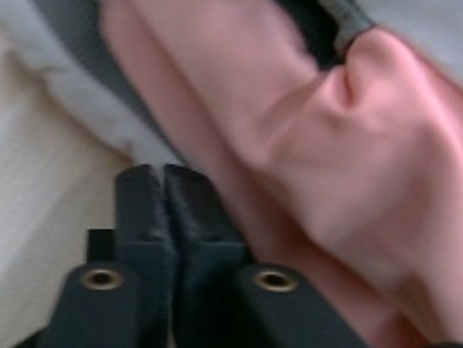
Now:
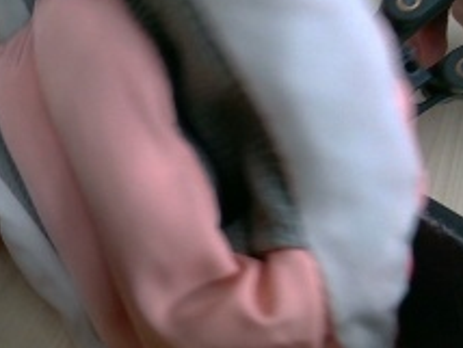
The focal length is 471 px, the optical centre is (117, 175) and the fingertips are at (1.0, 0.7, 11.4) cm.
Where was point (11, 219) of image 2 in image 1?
[141, 141]
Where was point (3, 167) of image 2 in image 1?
[127, 96]
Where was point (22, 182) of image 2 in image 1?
[144, 104]
